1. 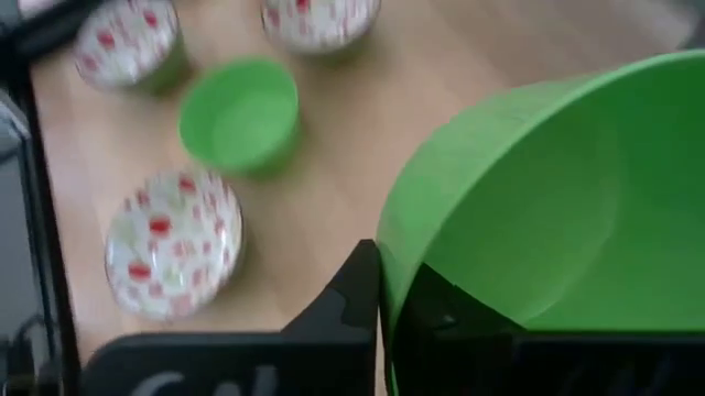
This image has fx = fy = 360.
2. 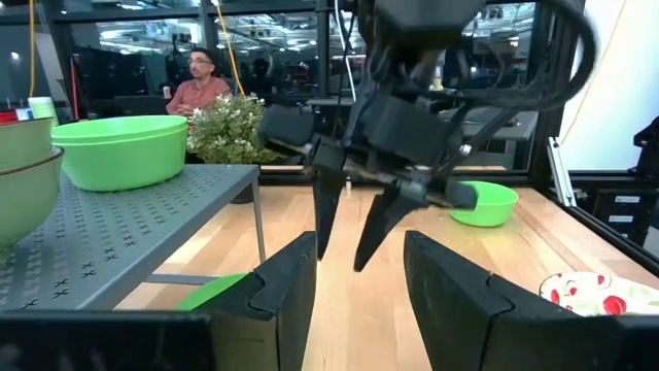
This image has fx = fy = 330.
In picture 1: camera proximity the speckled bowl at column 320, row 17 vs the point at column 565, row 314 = The point at column 565, row 314.
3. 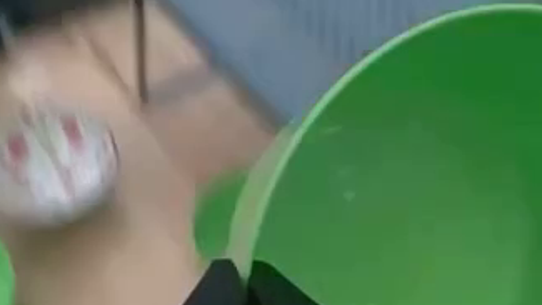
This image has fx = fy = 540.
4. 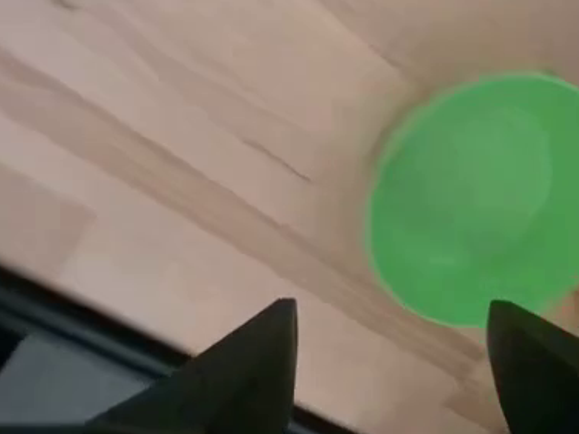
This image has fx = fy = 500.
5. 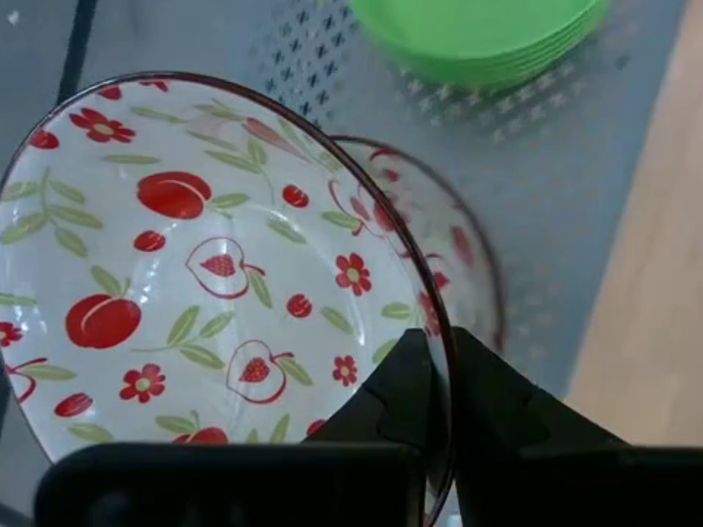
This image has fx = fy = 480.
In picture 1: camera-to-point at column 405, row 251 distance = 3.0 inches.
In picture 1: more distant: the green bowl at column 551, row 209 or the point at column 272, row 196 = The point at column 272, row 196.
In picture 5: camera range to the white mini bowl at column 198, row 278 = 6.2 inches.
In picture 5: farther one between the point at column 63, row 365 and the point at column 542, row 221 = The point at column 542, row 221.
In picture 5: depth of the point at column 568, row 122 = 14.1 inches.
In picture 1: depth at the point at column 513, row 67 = 13.6 inches.
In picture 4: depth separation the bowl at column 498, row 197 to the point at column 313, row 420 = 2.2 inches.
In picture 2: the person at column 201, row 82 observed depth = 89.8 inches.
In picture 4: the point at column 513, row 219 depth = 9.8 inches.
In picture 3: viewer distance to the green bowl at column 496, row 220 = 6.8 inches.
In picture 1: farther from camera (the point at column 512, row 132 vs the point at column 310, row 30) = The point at column 310, row 30.
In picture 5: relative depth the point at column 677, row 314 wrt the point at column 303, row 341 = 6.8 inches.
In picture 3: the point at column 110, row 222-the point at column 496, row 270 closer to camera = The point at column 496, row 270.
